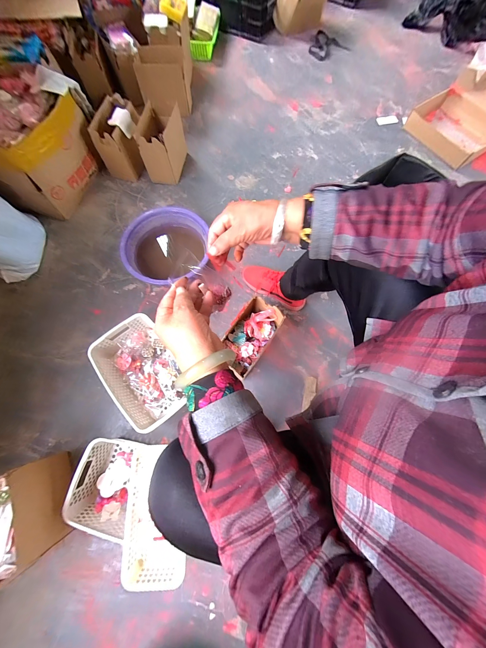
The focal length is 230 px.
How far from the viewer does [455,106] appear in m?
1.126

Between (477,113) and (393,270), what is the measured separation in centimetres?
153.9

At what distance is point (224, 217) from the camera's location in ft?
1.087

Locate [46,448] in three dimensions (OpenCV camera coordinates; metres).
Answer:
(-0.563, 0.357, 0.670)

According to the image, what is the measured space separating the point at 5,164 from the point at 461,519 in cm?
119.1

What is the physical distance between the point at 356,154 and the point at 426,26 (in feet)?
3.781

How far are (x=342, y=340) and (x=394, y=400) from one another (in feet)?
2.022

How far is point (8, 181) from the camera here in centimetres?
76.4

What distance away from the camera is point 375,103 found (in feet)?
3.938

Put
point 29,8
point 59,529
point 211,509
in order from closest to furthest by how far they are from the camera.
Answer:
point 211,509 → point 59,529 → point 29,8

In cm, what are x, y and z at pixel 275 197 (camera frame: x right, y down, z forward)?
(14.0, -53.6, 99.4)

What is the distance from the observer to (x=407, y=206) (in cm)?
28.1

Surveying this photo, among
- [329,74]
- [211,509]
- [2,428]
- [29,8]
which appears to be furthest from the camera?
[329,74]

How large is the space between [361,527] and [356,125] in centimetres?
154.1

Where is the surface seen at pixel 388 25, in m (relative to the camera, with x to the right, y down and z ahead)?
(0.870, -1.789, 1.402)

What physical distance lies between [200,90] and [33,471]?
171.2 cm

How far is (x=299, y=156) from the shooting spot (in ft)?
3.495

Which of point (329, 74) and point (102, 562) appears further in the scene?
point (329, 74)

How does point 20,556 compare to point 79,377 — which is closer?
point 20,556

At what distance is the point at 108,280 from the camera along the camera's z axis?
85.1 cm

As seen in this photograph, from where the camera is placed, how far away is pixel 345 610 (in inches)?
6.00

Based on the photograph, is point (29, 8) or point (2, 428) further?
point (29, 8)

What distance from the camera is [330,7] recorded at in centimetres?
143.2
